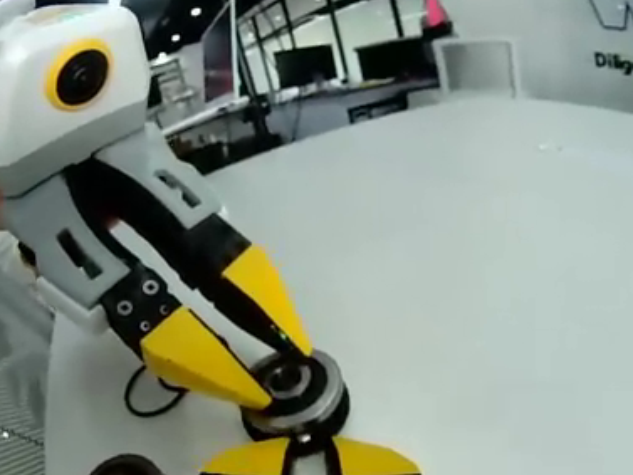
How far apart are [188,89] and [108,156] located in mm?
4322

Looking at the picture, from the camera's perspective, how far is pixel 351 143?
595 mm

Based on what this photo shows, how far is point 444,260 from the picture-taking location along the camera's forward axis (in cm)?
21.6

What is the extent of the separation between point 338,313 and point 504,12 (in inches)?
97.62

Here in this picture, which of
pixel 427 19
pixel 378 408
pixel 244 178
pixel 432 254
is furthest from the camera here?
pixel 427 19

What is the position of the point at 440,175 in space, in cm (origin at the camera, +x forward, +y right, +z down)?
(36.7, 13.5, -6.9)

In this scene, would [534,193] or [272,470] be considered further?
[534,193]

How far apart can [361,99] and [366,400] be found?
81.62 inches

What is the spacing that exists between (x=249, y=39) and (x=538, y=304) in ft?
16.32

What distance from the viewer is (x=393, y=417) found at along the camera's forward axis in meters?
0.12

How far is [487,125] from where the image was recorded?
22.77 inches

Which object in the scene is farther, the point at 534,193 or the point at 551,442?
the point at 534,193

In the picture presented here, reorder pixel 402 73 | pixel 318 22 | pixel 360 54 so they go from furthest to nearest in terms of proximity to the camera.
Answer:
pixel 318 22 > pixel 360 54 > pixel 402 73

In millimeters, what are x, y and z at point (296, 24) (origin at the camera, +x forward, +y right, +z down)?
(3765, -231, -2609)

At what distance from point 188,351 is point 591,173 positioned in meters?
0.42

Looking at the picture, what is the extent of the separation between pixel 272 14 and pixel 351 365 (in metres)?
4.80

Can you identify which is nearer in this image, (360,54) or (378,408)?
(378,408)

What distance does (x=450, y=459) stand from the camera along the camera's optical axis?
3.94 inches

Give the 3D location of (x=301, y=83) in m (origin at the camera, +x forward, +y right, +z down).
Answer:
(2.415, -0.105, -1.129)

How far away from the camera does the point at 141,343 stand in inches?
3.92

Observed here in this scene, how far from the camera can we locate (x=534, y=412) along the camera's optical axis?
10.6 cm

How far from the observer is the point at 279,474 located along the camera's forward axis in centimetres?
7.9

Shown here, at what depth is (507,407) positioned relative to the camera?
113 millimetres
